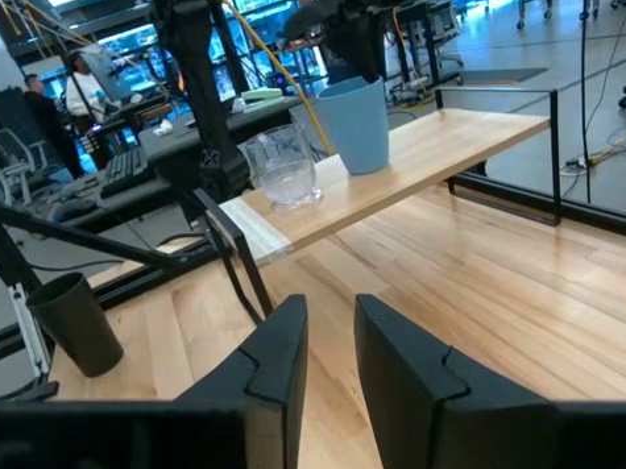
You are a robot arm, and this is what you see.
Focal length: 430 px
The estimated depth of the spot at column 542, row 339 from the camera is 42.5cm.
The distance between the camera and the spot at column 349, row 104 comes out to 47.9cm.
Of the spot at column 302, row 279 and the spot at column 584, row 167, the lower depth value goes to the spot at column 302, row 279.
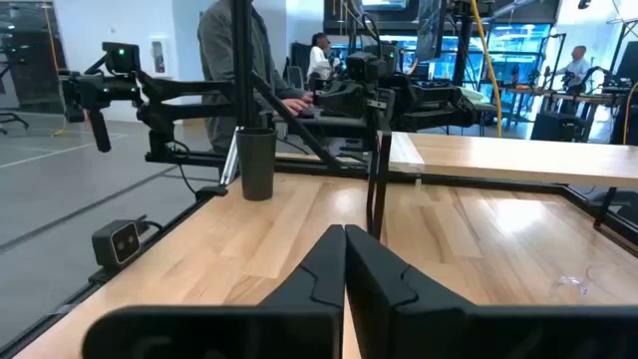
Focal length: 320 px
The estimated depth of the spot at column 633, row 97 from the camera is 330.8cm.
The distance between the camera and the spot at column 97, row 198 comes out to 251.6cm.
Of the spot at column 125, row 23 and the spot at column 240, row 119, the lower depth value goes to the spot at column 240, row 119.
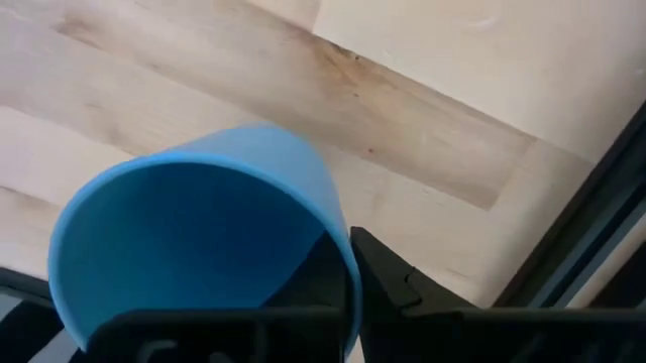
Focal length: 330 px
The estimated depth of the spot at column 354, row 136 from the camera is 16.8cm.
The distance between the camera and the spot at column 583, row 50 comes out to 15.1cm.
Of the spot at column 50, row 159 and the spot at column 606, row 65, the lower depth value goes to the spot at column 606, row 65.
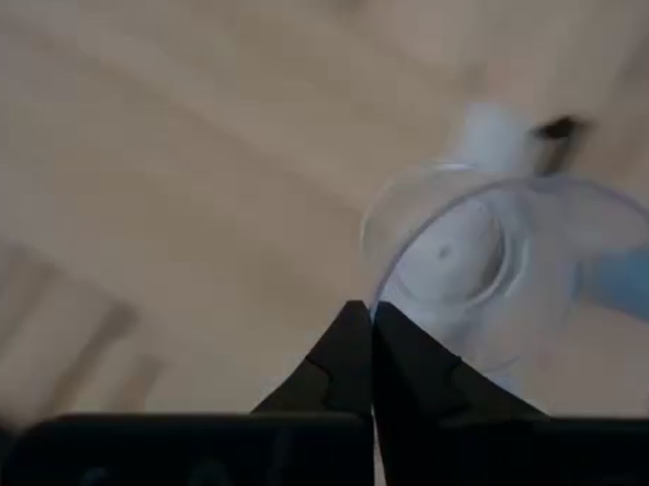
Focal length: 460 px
The estimated depth of the spot at column 283, row 158 from the camera is 24.5cm.
The distance between the camera and the spot at column 355, row 194 comes out to 24.9cm.
Of the spot at column 103, row 389 and the spot at column 471, row 405, the lower depth value goes to the spot at column 471, row 405.
